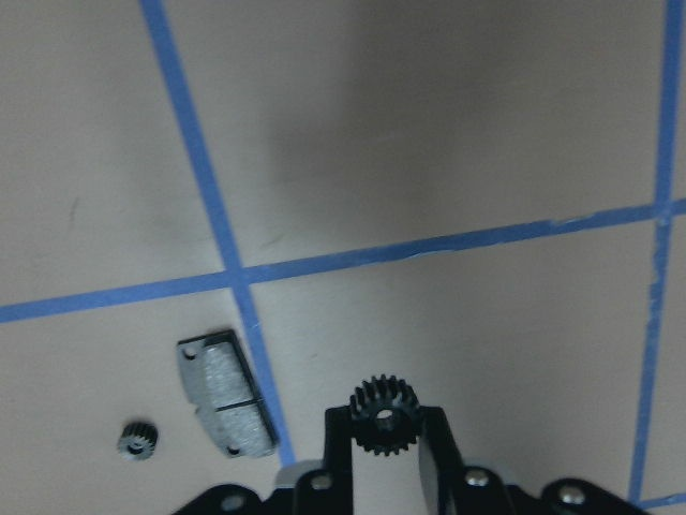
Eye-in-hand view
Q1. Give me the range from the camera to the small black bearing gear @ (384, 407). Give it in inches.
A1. The depth is 5.8 in.

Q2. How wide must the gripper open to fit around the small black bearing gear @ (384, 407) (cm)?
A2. Around 2.1 cm, I'd say.

